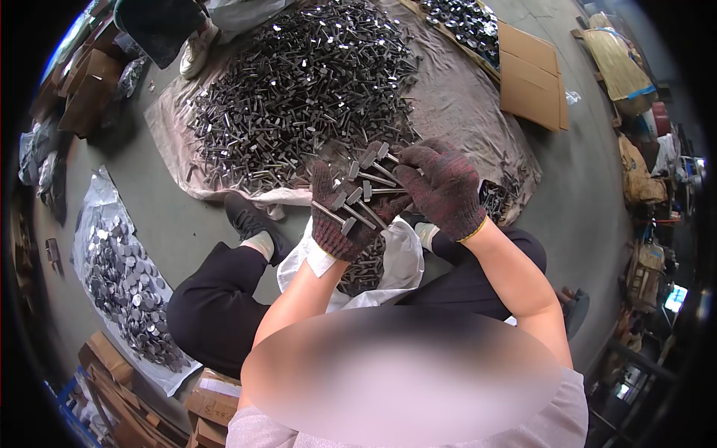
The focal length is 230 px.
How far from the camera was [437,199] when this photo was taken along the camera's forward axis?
0.241 m

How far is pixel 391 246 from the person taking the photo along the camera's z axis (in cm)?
45.1

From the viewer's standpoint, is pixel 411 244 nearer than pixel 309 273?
No

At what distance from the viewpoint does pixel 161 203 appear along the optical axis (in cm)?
54.3

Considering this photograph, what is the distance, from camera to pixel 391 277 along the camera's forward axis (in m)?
0.480

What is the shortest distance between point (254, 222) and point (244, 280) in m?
0.212

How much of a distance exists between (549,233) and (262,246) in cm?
112.6

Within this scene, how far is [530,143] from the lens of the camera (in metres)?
0.736

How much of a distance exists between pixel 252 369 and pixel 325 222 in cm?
24.4

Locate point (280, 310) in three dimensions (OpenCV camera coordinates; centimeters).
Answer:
(-10.9, 11.2, 28.0)

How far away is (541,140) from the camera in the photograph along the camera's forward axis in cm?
71.9

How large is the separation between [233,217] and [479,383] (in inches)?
25.11

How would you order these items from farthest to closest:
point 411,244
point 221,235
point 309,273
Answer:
point 221,235
point 411,244
point 309,273

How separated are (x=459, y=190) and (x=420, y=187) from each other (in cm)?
4.7

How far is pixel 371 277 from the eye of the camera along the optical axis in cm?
57.6

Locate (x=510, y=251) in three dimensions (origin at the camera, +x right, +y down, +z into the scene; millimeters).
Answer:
(191, 31, 248)

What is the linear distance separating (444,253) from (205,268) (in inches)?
19.64

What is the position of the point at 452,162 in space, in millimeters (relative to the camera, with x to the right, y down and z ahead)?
(96, -69, 225)

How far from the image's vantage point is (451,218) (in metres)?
0.242

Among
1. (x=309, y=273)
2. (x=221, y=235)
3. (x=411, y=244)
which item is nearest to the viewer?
(x=309, y=273)

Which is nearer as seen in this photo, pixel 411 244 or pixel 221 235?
pixel 411 244

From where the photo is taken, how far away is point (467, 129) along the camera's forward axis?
68.1 centimetres
